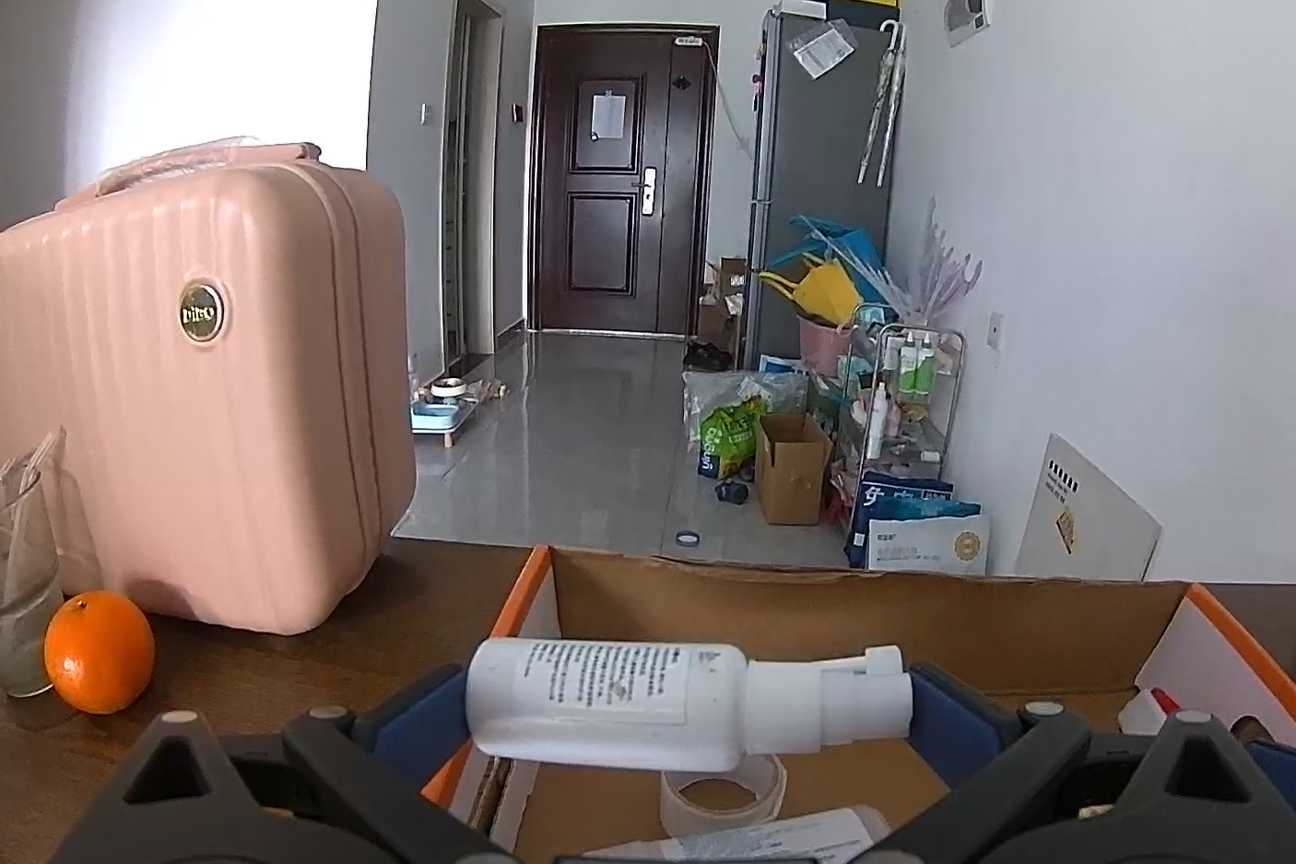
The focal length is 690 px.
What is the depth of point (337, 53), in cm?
187.6
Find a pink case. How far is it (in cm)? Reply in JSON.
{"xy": [178, 385], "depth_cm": 23.9}
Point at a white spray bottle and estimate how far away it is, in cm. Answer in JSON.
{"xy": [657, 704], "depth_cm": 13.1}
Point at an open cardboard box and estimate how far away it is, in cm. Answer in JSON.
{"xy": [877, 616], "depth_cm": 29.7}
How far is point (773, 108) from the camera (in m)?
2.42
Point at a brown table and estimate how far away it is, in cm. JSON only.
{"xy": [261, 699], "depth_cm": 27.2}
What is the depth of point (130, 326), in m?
0.22
